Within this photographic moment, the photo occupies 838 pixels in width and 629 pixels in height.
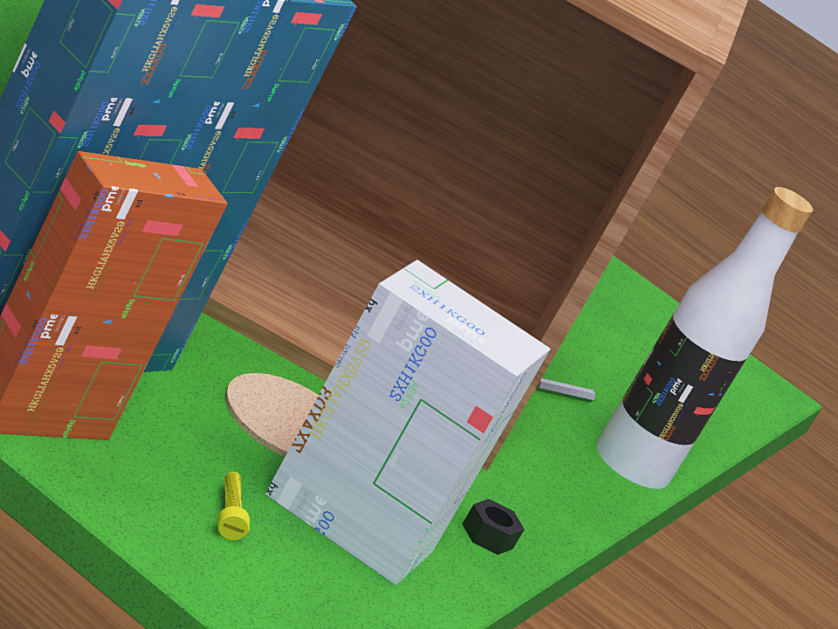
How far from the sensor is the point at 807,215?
1.762 m

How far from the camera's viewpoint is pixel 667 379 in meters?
1.806

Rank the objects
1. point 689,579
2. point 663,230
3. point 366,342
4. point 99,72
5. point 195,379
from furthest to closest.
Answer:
1. point 663,230
2. point 689,579
3. point 195,379
4. point 366,342
5. point 99,72

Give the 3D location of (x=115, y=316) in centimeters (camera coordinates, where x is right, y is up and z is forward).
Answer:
(-17.5, -0.1, 149.7)

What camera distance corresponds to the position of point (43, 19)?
145.5 cm

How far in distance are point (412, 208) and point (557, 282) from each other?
12.0 centimetres

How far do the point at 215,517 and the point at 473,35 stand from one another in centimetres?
47.9

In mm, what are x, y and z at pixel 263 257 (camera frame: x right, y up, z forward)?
(-110, 40, 1834)

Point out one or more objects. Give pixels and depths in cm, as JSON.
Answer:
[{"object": "bolt", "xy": [233, 511], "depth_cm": 152.1}, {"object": "bottle", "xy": [700, 351], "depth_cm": 179.0}]

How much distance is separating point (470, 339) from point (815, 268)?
3.482 m

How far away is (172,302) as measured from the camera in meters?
1.513

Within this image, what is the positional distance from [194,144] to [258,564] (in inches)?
9.86

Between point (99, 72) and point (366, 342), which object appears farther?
point (366, 342)

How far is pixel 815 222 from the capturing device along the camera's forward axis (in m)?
5.140

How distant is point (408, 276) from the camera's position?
60.94 inches

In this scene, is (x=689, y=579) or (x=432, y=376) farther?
(x=689, y=579)

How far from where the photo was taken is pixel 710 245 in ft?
15.622

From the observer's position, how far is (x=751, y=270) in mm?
1776
